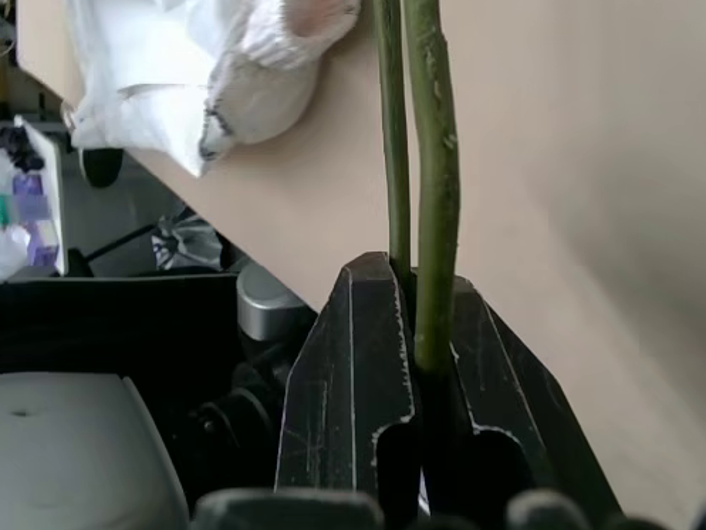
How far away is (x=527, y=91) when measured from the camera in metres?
0.128

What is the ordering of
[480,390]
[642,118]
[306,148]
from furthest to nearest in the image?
[306,148]
[642,118]
[480,390]

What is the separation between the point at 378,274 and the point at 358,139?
0.360 ft

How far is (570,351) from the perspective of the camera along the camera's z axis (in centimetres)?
13.1

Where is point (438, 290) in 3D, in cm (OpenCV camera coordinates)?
(1.0, 0.3, 6.4)

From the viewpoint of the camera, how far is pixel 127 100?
0.967ft

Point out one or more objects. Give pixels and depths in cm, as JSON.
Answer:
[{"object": "shorts", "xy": [210, 16], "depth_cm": 18.7}, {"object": "green plant stem", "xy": [431, 115], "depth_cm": 5.8}]

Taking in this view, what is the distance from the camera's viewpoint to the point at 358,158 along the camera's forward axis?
0.181 meters

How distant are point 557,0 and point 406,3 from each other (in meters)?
0.077

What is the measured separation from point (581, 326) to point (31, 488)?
0.820 feet

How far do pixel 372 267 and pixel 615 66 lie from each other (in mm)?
71

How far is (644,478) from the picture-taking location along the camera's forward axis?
122 mm

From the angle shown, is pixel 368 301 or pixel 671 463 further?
pixel 671 463

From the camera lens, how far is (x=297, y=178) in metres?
0.212

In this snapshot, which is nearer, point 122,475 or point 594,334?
point 594,334

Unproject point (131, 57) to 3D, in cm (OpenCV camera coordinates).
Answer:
(-10.6, -10.0, 26.7)

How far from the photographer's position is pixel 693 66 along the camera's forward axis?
0.101 metres

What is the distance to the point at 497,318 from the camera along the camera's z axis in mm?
72
